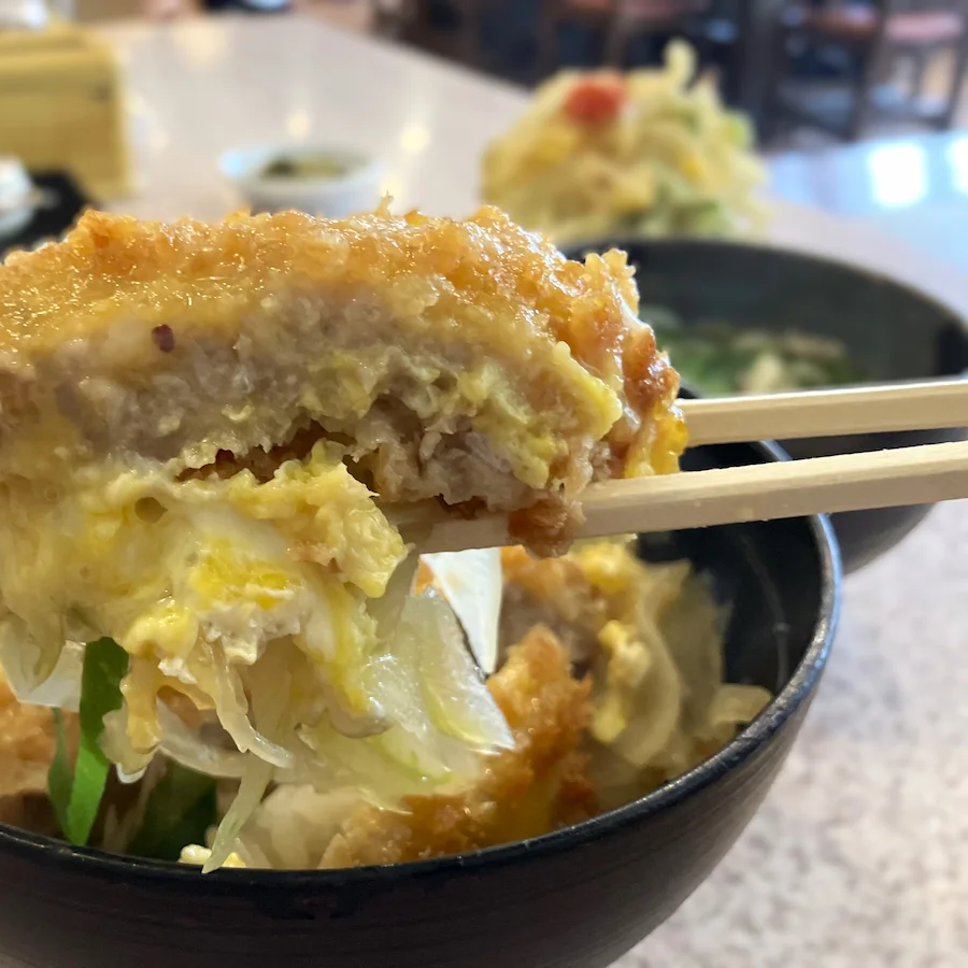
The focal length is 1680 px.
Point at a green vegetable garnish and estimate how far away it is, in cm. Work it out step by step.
Pixel: (88, 751)
Opposite edges: (67, 837), (105, 638)
Span in pixels = sqrt((105 - 67)^2 + (837 - 638)^2) = 203 px
Real span ≈ 2.6 cm
Distance from the camera = focal length * real span / span in pixels = 1680 * 2.6 / 203 = 21.5 cm
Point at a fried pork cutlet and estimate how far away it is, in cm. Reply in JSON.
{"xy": [252, 364], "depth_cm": 18.7}
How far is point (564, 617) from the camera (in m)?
0.26
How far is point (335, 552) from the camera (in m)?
0.19
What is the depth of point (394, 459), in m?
0.19
